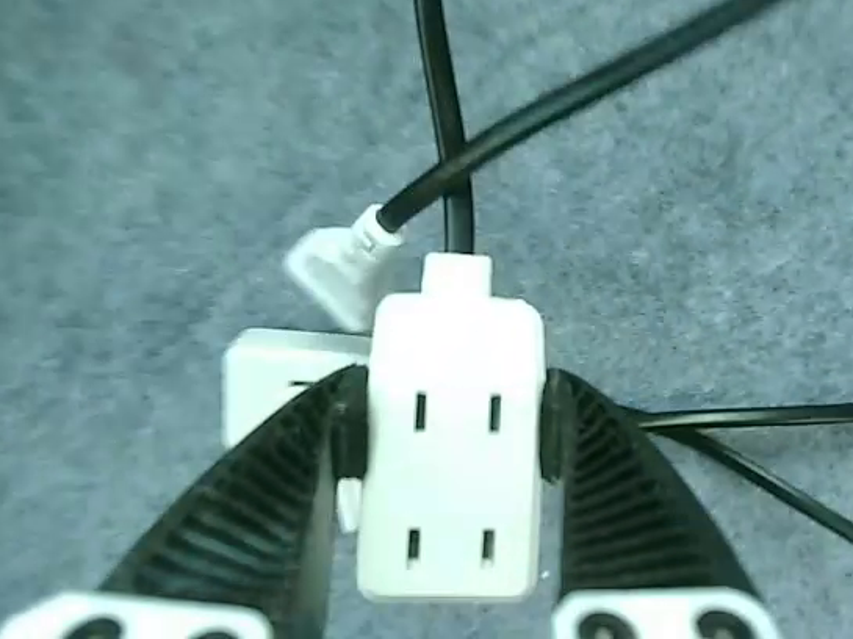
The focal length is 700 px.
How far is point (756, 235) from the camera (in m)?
0.19
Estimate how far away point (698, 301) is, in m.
0.20
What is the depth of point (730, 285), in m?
0.19
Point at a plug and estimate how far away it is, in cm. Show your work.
Pixel: (457, 357)
Endpoints: (370, 424), (537, 432)
Size in pixels = sqrt((537 - 370)^2 + (432 - 424)^2) = 167 px
Actual size ≈ 2.9 cm
Distance from the camera = focal length * actual size / size in pixels = 700 * 2.9 / 167 = 12.2 cm
